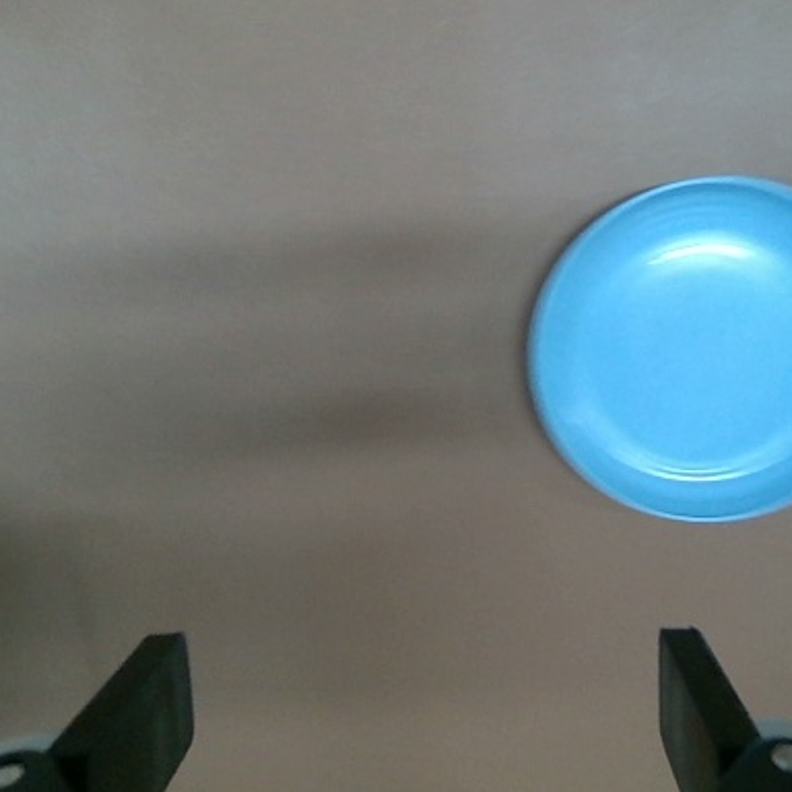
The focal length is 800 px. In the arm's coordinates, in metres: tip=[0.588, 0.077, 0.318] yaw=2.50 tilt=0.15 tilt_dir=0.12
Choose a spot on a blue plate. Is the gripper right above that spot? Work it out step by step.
Blue plate: pixel (716, 349)
Where the gripper would land: (513, 334)
Offset right in the picture ≈ 0.118 m
Offset up in the picture ≈ -0.007 m
Picture right, in the arm's axes = (cos(yaw), sin(yaw)) = (cos(2.50), sin(2.50)) = (-0.801, 0.598)
Picture up, in the arm's axes = (-sin(yaw), cos(yaw)) = (-0.598, -0.801)
Move = offset right × picture right + offset up × picture up = 0.118 × (-0.801, 0.598) + (-0.007) × (-0.598, -0.801) = (-0.090, 0.076) m
Goal = tip + move = (0.588, 0.077) + (-0.090, 0.076) = (0.498, 0.153) m
Length of the move = √((-0.090)² + 0.076²) = 0.118 m
Lined up (within 0.02 m)? 0.118 ≥ 0.02, so no
